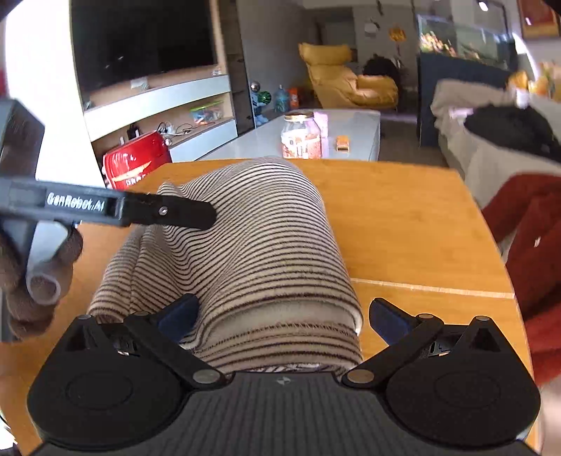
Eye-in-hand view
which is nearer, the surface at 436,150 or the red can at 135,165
the red can at 135,165
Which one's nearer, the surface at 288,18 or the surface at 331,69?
the surface at 331,69
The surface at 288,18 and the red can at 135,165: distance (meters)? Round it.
4.8 metres
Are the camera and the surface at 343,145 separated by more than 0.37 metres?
yes
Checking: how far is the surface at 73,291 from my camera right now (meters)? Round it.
0.2 metres
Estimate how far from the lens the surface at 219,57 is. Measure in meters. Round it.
2.2 metres
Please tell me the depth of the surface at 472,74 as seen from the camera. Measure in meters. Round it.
1.4 metres
